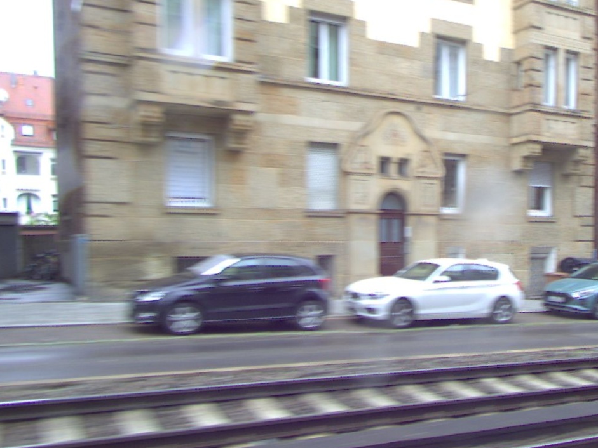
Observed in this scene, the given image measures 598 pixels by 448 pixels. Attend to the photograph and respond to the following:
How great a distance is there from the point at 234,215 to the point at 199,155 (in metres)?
1.74

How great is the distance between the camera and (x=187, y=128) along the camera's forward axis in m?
16.6

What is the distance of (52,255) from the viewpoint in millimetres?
25475

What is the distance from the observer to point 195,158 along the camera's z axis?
16.6 metres

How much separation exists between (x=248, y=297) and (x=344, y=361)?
464 centimetres

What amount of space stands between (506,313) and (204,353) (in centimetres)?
959

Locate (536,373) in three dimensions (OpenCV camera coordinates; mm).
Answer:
(3109, 1875, 7824)

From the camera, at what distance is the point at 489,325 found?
12084mm

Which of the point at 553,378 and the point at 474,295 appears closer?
the point at 553,378

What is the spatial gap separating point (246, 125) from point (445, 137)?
651 centimetres

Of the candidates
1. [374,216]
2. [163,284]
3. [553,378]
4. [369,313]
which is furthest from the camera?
[374,216]

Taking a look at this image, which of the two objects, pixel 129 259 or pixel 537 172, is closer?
pixel 129 259

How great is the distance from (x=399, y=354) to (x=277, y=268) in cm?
443

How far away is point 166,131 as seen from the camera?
53.8 feet

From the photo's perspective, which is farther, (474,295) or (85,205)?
(85,205)

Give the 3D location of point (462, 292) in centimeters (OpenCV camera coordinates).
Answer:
(364, 146, 1359)

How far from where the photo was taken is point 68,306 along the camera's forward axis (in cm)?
1254

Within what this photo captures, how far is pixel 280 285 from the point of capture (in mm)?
12080

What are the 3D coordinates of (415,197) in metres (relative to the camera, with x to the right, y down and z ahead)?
(3.49, -0.79, 18.59)

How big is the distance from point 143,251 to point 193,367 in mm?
8980

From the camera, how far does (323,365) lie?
7.15 meters

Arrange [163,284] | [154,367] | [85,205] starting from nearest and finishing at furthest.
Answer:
[154,367]
[163,284]
[85,205]

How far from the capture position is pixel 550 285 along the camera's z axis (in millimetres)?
16068
